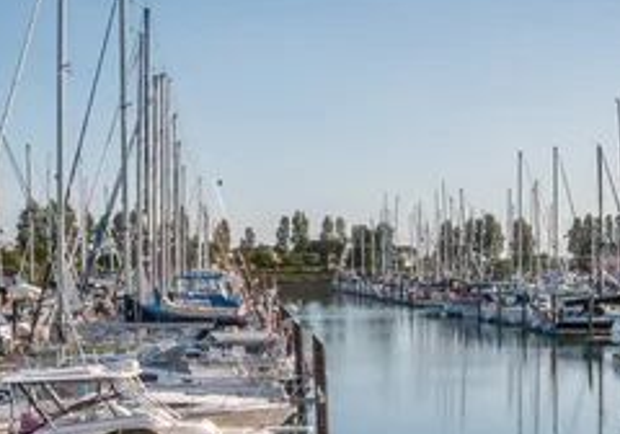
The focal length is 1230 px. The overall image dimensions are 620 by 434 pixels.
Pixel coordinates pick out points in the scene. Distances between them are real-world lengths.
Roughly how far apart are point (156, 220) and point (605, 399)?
19173mm

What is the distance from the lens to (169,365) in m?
34.2

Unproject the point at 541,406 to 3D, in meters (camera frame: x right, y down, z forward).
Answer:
(7.76, 6.40, 40.81)

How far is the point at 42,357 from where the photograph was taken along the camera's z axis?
109ft

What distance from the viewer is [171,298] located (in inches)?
1885

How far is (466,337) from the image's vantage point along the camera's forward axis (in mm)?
73015

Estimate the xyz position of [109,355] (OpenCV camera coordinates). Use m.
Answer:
(-5.42, 3.81, 34.62)

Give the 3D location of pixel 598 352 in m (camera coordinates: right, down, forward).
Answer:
(14.30, 6.72, 60.10)

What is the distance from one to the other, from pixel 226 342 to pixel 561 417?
10.8m

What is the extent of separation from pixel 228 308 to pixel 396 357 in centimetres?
1751

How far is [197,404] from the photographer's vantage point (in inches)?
1075

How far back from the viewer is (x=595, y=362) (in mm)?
55586

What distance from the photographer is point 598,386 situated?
46.6 metres

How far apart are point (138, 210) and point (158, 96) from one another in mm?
6079

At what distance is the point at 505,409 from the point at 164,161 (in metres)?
17.2

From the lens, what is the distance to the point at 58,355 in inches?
1191

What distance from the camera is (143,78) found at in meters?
44.2

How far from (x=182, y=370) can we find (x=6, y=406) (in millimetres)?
6111
